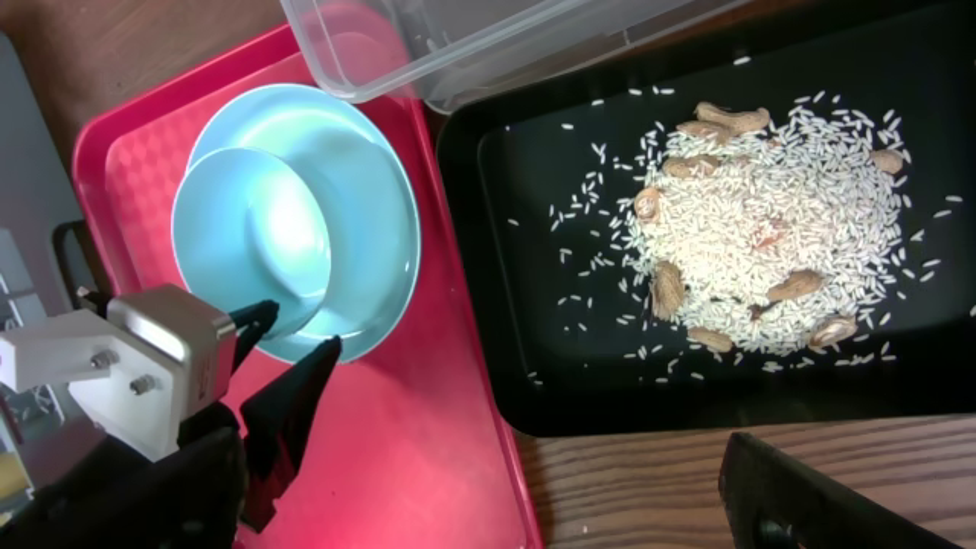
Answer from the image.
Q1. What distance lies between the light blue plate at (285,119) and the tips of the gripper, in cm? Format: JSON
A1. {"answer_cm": 28.6}

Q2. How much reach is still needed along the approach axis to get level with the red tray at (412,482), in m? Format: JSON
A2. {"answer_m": 0.192}

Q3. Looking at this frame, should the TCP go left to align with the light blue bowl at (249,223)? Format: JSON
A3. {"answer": true}

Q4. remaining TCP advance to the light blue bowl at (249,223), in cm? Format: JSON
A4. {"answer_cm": 24.7}

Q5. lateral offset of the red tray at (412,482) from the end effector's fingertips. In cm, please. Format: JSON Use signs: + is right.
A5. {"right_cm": -5.3}

